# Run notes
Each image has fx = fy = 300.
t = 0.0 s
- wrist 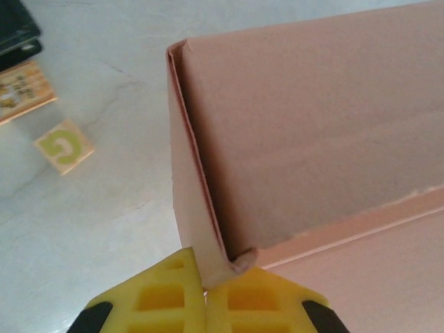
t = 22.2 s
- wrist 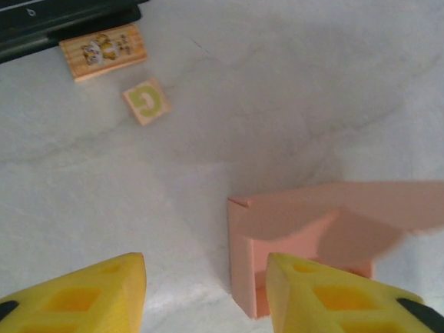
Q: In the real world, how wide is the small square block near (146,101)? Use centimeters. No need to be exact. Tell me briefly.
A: The span of the small square block near (146,101) from edge to edge is 3 cm.
